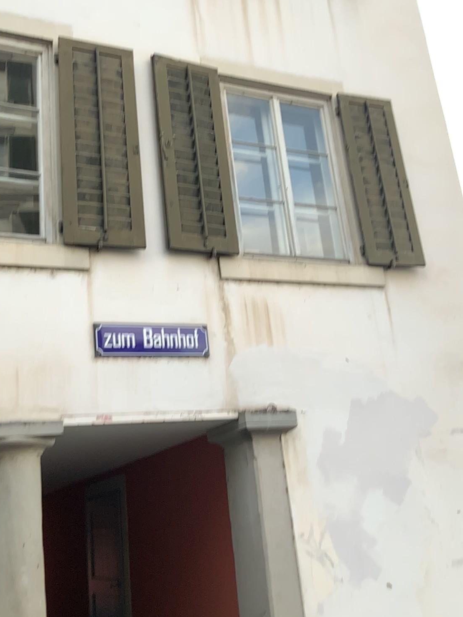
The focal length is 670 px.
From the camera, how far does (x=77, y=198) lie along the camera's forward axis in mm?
4214

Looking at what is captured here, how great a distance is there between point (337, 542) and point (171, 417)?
4.41ft

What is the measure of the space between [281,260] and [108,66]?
1.82 meters

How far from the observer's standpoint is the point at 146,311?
13.9ft

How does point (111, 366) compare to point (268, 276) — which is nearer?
point (111, 366)

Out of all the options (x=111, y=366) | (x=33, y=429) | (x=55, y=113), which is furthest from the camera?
(x=55, y=113)

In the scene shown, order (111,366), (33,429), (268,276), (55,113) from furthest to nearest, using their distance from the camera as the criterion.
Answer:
1. (268,276)
2. (55,113)
3. (111,366)
4. (33,429)

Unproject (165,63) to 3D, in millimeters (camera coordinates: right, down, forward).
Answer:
(-489, -1810, 4923)

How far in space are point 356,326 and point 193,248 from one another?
4.45 feet

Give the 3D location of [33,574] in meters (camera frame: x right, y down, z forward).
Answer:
(-1.03, 1.38, 3.47)

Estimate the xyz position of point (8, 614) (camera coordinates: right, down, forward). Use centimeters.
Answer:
(-113, 155, 337)

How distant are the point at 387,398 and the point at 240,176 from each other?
1950mm

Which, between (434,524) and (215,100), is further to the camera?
(215,100)

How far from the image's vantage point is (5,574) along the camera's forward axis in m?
3.42

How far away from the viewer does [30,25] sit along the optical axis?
14.8 feet

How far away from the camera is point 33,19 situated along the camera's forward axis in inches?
179

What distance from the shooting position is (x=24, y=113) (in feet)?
14.6

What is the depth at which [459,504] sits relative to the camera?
15.7ft

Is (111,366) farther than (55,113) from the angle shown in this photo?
No

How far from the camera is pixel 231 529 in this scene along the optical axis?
4.54 meters

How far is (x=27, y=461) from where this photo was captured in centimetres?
366

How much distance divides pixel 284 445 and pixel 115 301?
1.41m

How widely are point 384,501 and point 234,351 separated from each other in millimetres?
1441
